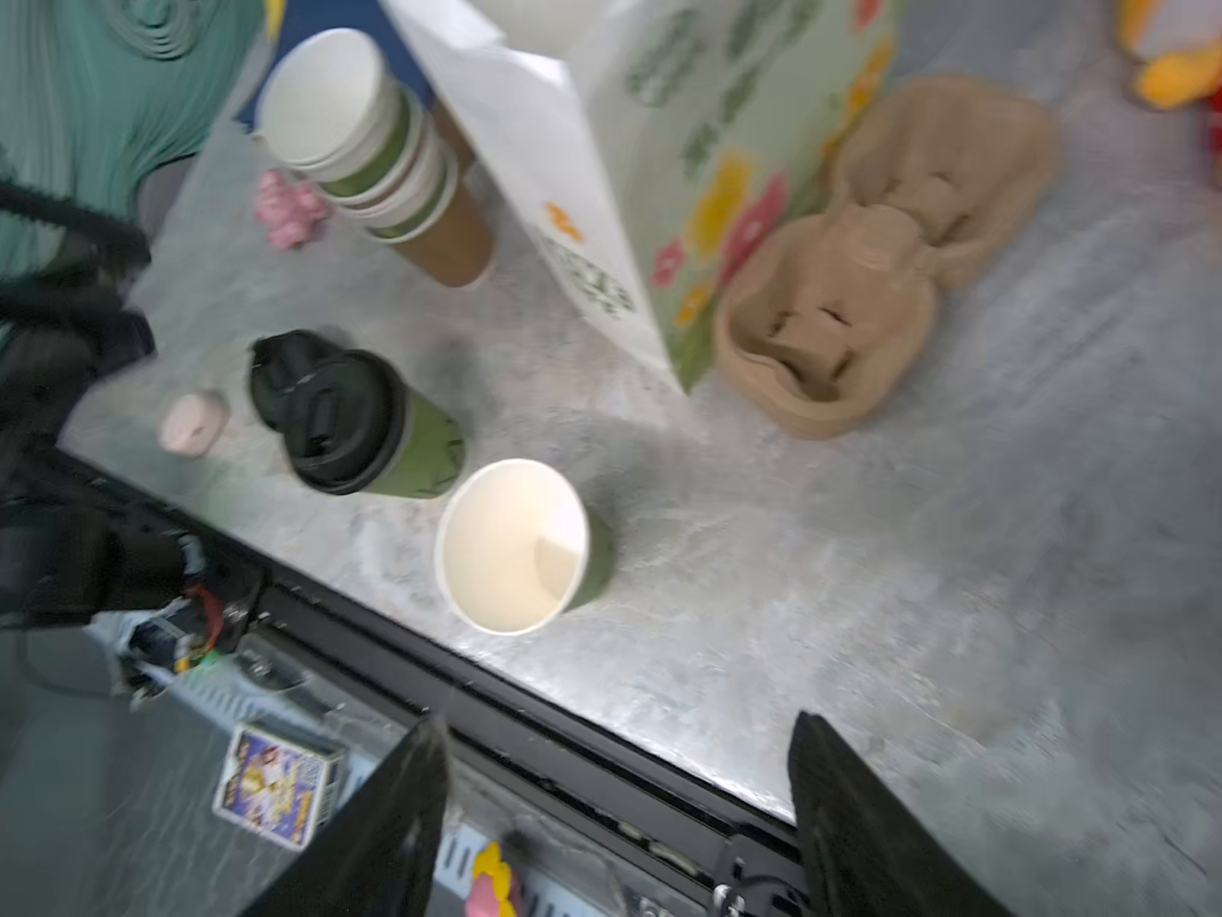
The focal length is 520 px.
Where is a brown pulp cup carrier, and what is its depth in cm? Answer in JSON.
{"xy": [949, 157], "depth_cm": 32.3}
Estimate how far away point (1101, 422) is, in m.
0.308
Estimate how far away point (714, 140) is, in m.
0.210
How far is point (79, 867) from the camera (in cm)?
43.3
